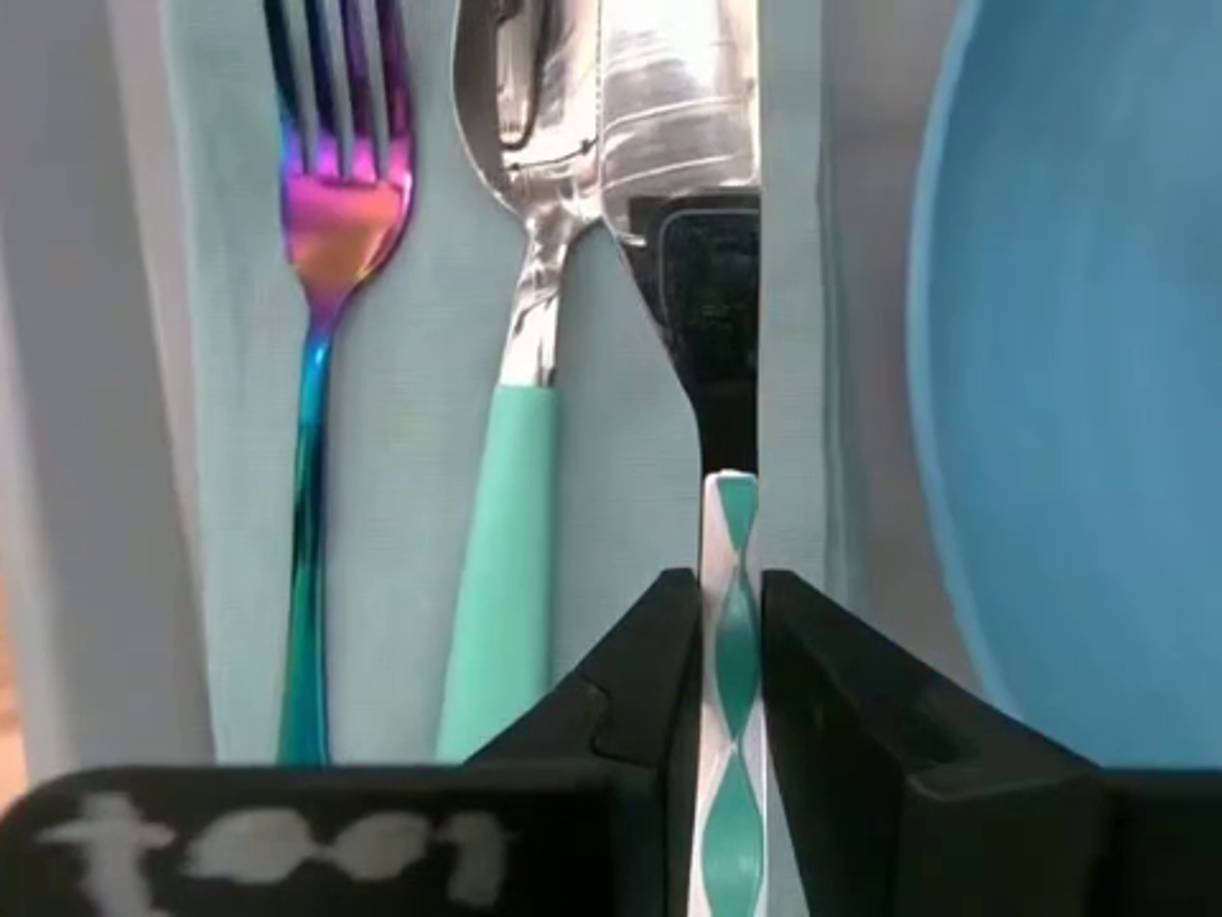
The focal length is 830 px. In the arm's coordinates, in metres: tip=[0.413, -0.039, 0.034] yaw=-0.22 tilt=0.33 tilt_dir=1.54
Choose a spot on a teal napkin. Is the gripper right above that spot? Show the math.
Teal napkin: pixel (416, 485)
Where the gripper would land: (734, 572)
Offset right in the image ≈ -0.059 m
Offset up in the image ≈ 0.016 m
Image right, in the arm's axes = (cos(yaw), sin(yaw)) = (cos(-0.22), sin(-0.22)) = (0.976, -0.218)
Image up, in the arm's axes = (-sin(yaw), cos(yaw)) = (0.218, 0.976)
Move = offset right * image right + offset up * image up = -0.059 * (0.976, -0.218) + 0.016 * (0.218, 0.976) = (-0.054, 0.028) m
Goal = tip + move = (0.413, -0.039) + (-0.054, 0.028) = (0.359, -0.011) m
Length of the move = sqrt((-0.054)^2 + 0.028^2) = 0.061 m
Lined up (within 0.02 m)? 0.061 >= 0.02, so no
